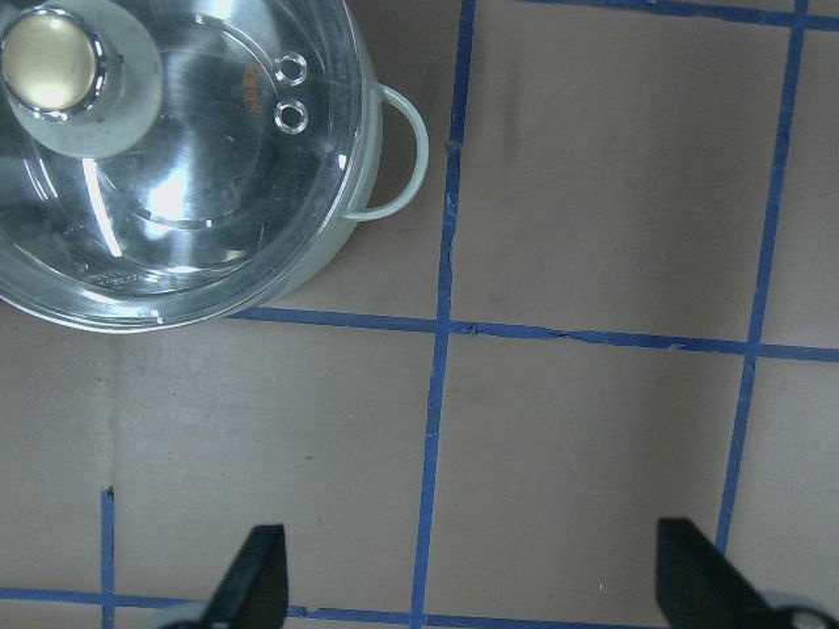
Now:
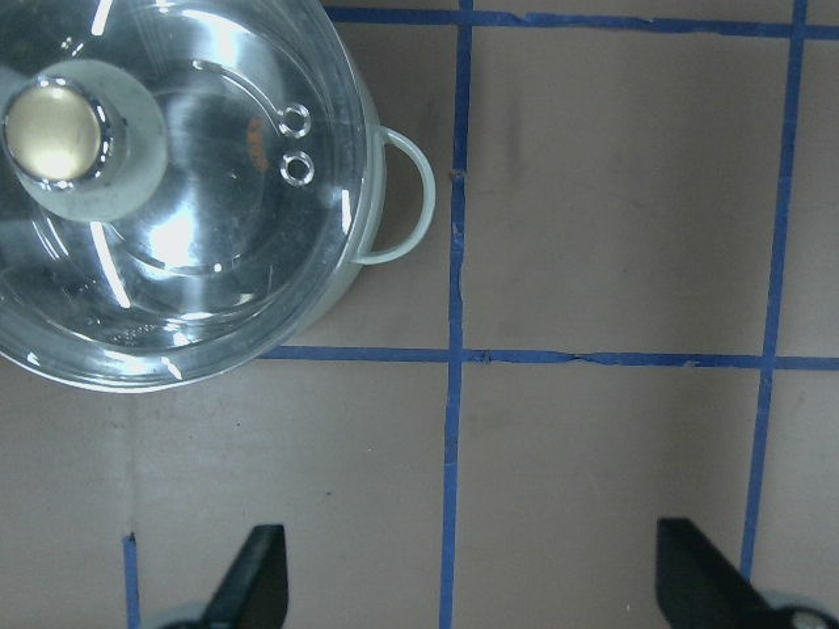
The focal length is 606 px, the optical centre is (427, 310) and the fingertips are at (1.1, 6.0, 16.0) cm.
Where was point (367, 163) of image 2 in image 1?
[362, 118]
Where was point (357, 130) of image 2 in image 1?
[353, 83]
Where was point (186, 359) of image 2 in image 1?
[172, 305]
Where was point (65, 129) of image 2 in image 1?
[60, 59]
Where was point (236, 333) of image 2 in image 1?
[223, 281]
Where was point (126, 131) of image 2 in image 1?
[122, 69]
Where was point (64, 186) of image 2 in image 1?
[56, 116]
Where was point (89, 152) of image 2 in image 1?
[83, 84]
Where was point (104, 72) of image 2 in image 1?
[104, 8]
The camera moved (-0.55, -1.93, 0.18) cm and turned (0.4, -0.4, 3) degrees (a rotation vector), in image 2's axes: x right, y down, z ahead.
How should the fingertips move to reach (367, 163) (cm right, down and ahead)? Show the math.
Match in image 1: (362, 118)
Lens distortion: small
Corrected for the turn = (362, 118) rotated by (-0.4, 0.4, -3) degrees = (357, 126)
Disparity in y = 126 - 163 = -37 px
Pixels from centre = 126 - 310 = -184 px
Depth = (focal length · move down - pixels from centre · move ahead) / disparity = (606 · (-1.93) - (-184) · 0.18) / (-37) = (-1169.58 - (-33.12)) / (-37) = -1136.46 / (-37) = 30.7 cm
Right of the camera = (x - centre x) · depth / focal length = (367 - 427) · 30.7 / 606 = -3.0 cm
Down from the camera = (y - centre y) · depth / focal length = (163 - 310) · 30.7 / 606 = -7.4 cm
Offset = (right, down, depth) - fingertips = (-3.0, -7.4, 30.7) - (1.1, 6.0, 16.0) = (-4.1, -13.4, 14.7) cm
Would closing now pinch that exact spot? no
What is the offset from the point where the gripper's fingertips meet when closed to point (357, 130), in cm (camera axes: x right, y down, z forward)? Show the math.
Match in image 1: (353, 83)
Lens distortion: small
Corrected for the turn = (353, 83) rotated by (-0.4, 0.4, -3) degrees = (346, 92)
Disparity in y = 92 - 130 = -38 px
Pixels from centre = 92 - 310 = -218 px
Depth = (focal length · move down - pixels from centre · move ahead) / disparity = (606 · (-1.93) - (-218) · 0.18) / (-38) = (-1169.58 - (-39.24)) / (-38) = -1130.34 / (-38) = 29.7 cm
Right of the camera = (x - centre x) · depth / focal length = (357 - 427) · 29.7 / 606 = -3.4 cm
Down from the camera = (y - centre y) · depth / focal length = (130 - 310) · 29.7 / 606 = -8.8 cm
Offset = (right, down, depth) - fingertips = (-3.4, -8.8, 29.7) - (1.1, 6.0, 16.0) = (-4.5, -14.8, 13.7) cm
Would closing now pinch that exact spot? no
